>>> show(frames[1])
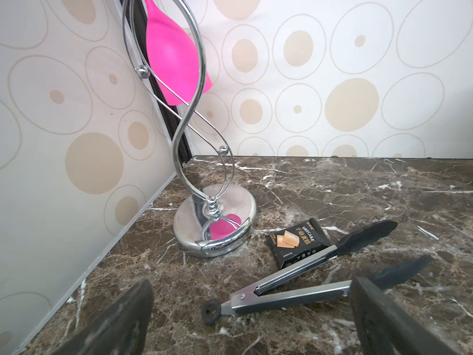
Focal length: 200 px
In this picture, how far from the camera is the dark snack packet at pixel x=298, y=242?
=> 0.267 metres
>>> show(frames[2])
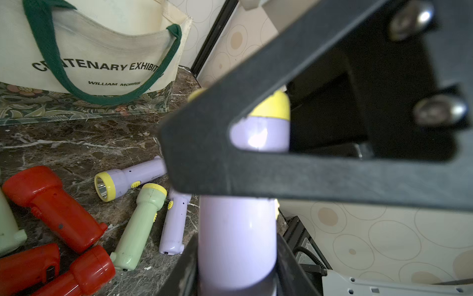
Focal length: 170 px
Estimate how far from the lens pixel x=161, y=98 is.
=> 0.439 metres
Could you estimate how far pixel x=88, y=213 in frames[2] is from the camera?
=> 0.234 metres
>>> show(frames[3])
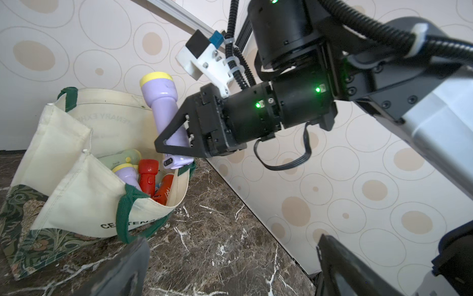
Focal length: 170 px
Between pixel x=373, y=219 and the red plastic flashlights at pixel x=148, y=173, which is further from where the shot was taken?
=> pixel x=373, y=219
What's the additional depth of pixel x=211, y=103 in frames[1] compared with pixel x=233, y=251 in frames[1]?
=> 0.212 metres
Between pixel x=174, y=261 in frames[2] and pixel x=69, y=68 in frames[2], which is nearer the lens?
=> pixel x=69, y=68 in frames[2]
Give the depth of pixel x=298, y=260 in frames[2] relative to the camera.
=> 0.376 metres
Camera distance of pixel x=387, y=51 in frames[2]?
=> 0.046 metres
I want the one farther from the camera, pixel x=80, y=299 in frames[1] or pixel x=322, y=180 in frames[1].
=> pixel x=322, y=180 in frames[1]
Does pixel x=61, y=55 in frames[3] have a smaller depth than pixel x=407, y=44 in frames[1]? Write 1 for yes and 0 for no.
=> 0
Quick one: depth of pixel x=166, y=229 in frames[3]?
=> 0.431 metres
